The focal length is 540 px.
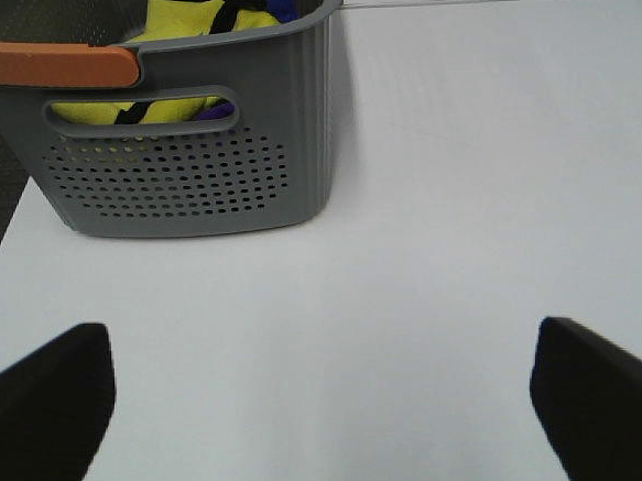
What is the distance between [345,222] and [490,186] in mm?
121

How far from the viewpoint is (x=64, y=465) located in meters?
0.102

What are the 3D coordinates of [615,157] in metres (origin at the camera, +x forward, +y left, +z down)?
(0.448, -0.242, -0.068)

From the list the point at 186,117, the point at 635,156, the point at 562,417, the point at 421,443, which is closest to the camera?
the point at 562,417

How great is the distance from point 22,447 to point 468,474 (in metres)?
0.275

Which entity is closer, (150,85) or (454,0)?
(150,85)

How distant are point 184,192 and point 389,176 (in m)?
0.170

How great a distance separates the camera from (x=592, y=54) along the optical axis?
52.6 cm

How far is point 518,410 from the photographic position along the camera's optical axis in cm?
33.1

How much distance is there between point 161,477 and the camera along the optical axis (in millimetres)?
318

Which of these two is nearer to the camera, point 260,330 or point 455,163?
point 260,330

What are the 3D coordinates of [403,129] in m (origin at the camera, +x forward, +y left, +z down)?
(0.479, -0.074, -0.099)

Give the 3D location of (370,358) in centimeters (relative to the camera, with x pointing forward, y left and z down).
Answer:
(35.5, -3.2, 7.6)

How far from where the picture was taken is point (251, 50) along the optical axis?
0.913ft

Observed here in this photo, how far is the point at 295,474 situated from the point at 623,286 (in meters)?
0.251

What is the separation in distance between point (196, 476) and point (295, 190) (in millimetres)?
188

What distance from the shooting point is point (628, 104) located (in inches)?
19.06

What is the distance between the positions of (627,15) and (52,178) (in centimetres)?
57.2

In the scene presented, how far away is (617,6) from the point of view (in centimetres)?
57.5

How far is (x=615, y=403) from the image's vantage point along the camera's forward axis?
0.093m

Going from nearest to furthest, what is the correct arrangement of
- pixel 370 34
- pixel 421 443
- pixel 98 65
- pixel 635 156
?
1. pixel 98 65
2. pixel 421 443
3. pixel 635 156
4. pixel 370 34

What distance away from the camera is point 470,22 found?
1.862 ft

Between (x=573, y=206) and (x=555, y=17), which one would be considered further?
(x=555, y=17)
